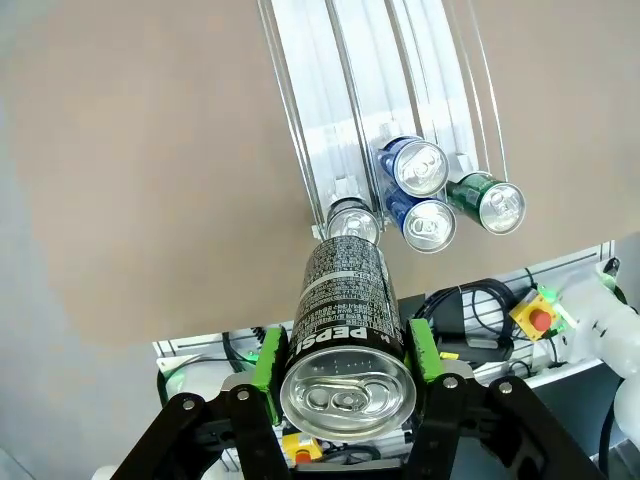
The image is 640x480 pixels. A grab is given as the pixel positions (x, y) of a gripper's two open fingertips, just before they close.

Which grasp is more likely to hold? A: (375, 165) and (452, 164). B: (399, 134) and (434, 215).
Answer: A

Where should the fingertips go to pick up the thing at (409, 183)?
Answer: [[387, 198], [451, 187]]

